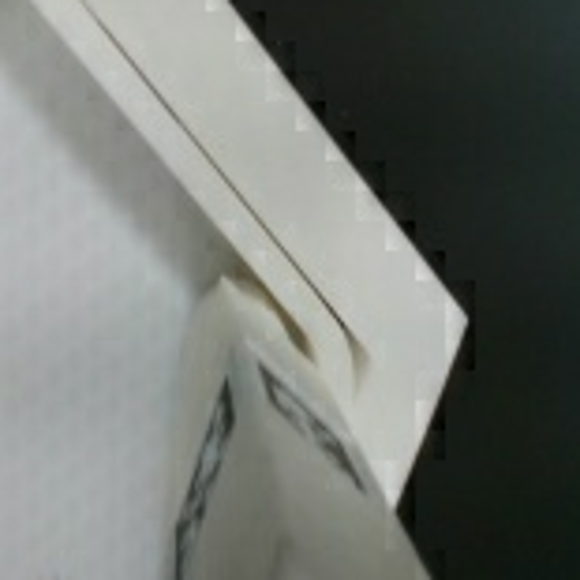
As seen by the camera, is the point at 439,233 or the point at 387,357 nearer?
the point at 387,357

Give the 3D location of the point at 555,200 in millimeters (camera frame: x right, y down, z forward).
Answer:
(87, -16, 199)

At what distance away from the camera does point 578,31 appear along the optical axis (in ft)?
0.639

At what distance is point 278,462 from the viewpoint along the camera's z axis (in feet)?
0.237

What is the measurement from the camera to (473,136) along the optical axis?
0.630ft

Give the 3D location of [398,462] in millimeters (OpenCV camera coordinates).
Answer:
(31, 27, 167)

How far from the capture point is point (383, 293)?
0.532 feet

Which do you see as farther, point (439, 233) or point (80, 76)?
point (439, 233)

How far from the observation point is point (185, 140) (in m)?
0.150

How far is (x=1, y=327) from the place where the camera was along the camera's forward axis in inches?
6.78

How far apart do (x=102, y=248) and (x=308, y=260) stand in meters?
0.063

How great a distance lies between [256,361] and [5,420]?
0.115 metres

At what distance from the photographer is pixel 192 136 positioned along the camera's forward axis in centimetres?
15.1

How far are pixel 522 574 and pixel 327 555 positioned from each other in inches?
6.82

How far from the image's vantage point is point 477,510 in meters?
0.204

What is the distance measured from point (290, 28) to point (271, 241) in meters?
0.044

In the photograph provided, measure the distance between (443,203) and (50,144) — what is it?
0.121 m

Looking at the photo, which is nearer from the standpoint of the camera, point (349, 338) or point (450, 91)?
point (349, 338)

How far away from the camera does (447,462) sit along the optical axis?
0.658ft

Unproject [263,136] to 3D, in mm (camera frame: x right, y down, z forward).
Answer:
(-7, -22, 153)

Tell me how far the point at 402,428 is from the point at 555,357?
0.230 feet
